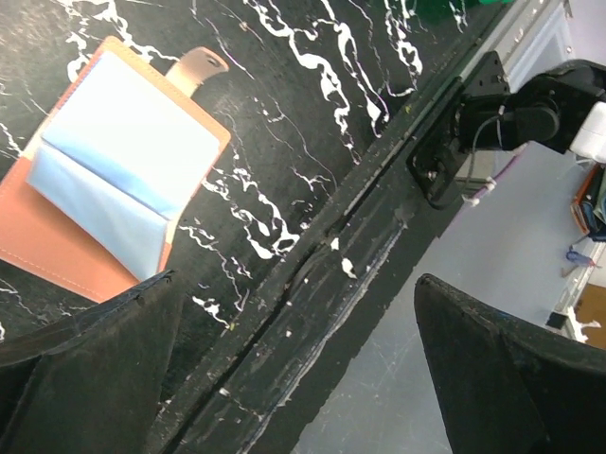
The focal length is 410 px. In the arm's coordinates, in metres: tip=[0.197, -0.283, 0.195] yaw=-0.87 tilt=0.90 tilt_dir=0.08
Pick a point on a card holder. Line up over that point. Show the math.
Card holder: pixel (22, 231)
Going straight down, the gripper lands at: (153, 220)
Error right in the image ≈ -0.078 m
Error up in the image ≈ 0.004 m
Image right, in the arm's axes = (cos(yaw), sin(yaw)) = (cos(-0.87), sin(-0.87)) = (0.645, -0.764)
Image up, in the arm's axes = (-sin(yaw), cos(yaw)) = (0.764, 0.645)
Move = error right × image right + error up × image up = -0.078 × (0.645, -0.764) + 0.004 × (0.764, 0.645) = (-0.047, 0.062) m
Target = tip + move = (0.197, -0.283) + (-0.047, 0.062) = (0.150, -0.221) m
Distance to move = √((-0.047)² + 0.062²) = 0.078 m
Already lined up (within 0.02 m)? 0.078 ≥ 0.02, so no
